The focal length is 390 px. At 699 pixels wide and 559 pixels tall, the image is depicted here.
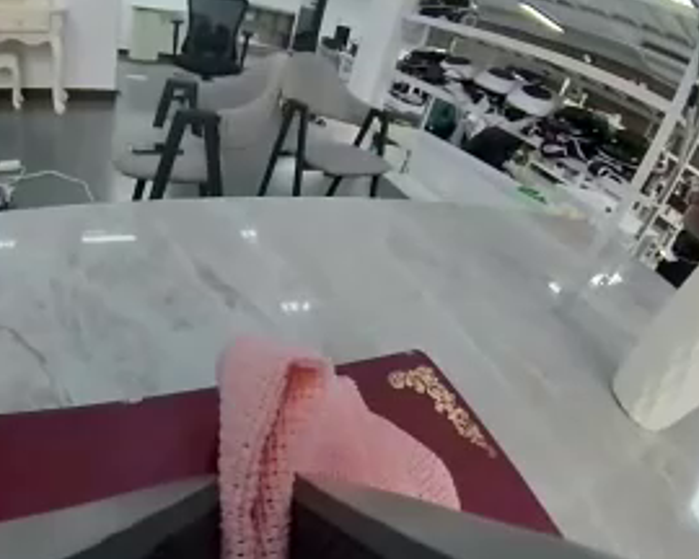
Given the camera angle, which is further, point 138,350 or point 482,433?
point 138,350

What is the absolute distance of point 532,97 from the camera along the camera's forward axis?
2.09 metres

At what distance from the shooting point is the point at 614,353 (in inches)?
14.36

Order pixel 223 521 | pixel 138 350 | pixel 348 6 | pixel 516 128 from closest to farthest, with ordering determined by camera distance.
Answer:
pixel 223 521 < pixel 138 350 < pixel 516 128 < pixel 348 6

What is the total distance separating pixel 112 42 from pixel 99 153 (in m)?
1.33

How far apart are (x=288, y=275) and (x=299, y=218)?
94mm

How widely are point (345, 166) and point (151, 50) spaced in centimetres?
358.9

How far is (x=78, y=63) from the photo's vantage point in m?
2.33

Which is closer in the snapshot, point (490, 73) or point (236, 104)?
point (236, 104)

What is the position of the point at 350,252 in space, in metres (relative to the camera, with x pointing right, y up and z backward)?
(0.002, 0.024, -0.342)

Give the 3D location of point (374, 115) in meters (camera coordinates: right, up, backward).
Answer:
(0.131, 0.755, -1.749)

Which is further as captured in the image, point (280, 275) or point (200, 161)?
point (200, 161)

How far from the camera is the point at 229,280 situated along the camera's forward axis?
256 mm

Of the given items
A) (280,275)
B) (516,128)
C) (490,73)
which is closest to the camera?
(280,275)

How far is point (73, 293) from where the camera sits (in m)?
0.20

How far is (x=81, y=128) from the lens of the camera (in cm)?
208.9

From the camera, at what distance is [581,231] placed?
69.4 centimetres

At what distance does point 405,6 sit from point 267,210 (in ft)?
9.67

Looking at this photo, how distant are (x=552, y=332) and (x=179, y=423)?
33.6cm

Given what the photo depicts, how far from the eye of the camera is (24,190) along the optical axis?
138.9 centimetres

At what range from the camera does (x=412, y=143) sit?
3.25m

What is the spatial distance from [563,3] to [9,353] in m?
3.22

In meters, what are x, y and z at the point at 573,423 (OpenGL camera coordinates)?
(0.162, -0.100, -0.261)
